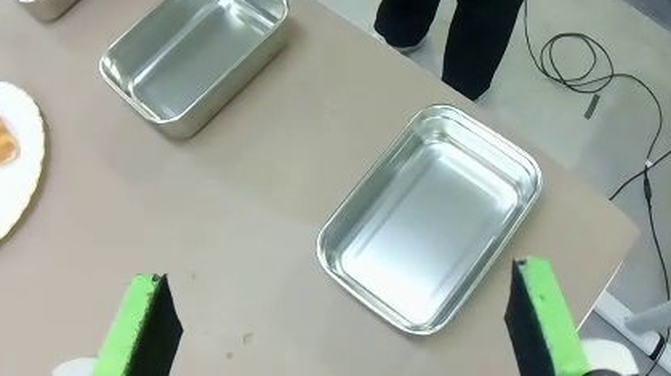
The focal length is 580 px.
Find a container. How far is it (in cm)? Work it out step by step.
Location: (417, 234)
Edges: (365, 302), (492, 133)
Size in the image = √((492 − 365)² + (302 − 133)²) = 211 px
Physical size ≈ 18.4 cm
Depth = focal length × physical size ÷ size in the image = 580 × 18.4 ÷ 211 = 50.6 cm
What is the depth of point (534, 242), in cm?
50.6
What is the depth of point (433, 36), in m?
1.648
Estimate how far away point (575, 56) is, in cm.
159.9
